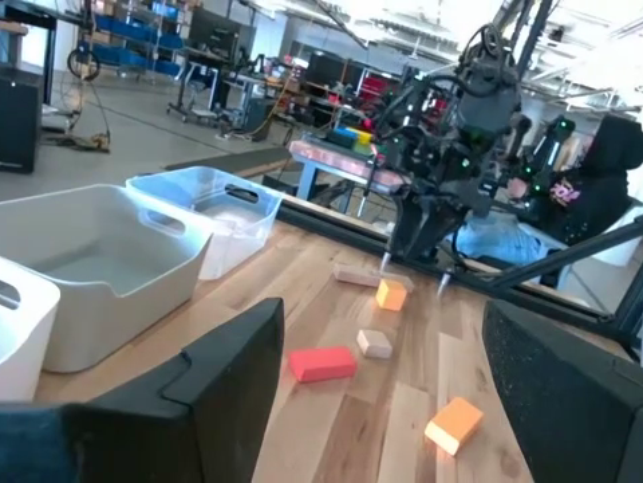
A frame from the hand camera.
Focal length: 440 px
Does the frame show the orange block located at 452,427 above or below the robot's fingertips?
Below.
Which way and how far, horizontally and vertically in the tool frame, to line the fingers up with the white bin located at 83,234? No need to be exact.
Left 29 centimeters, down 9 centimeters.
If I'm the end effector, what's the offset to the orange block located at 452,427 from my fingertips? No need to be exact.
Right 7 centimeters, down 21 centimeters, forward 20 centimeters.
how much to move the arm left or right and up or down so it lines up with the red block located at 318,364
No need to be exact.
Left 4 centimeters, down 18 centimeters.
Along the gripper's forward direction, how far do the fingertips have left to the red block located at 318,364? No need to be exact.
23 centimeters.
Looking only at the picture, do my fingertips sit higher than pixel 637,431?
Yes.
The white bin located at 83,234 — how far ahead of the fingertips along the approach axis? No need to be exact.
33 centimeters.
